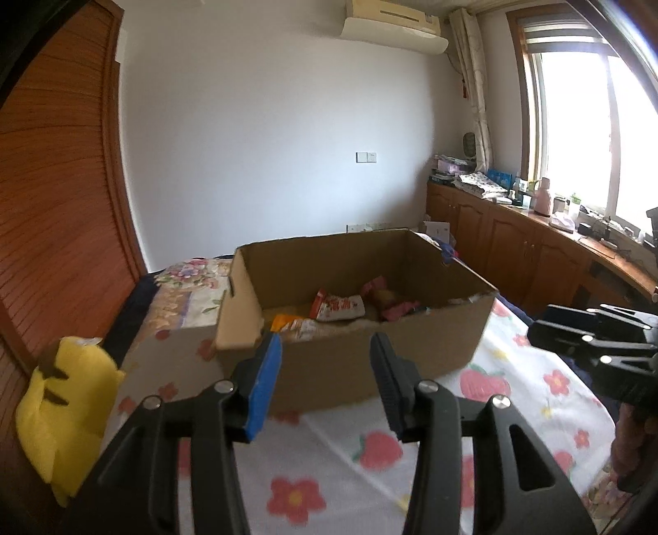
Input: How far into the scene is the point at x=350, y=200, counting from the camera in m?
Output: 2.00
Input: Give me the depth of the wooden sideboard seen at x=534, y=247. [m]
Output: 1.08
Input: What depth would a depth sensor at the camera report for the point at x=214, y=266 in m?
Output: 1.12
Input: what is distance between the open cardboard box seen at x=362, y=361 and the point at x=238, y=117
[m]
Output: 1.88
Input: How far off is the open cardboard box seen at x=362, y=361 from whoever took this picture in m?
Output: 0.22
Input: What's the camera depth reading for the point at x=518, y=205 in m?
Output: 1.30
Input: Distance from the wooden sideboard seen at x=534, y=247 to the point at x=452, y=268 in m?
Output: 1.25
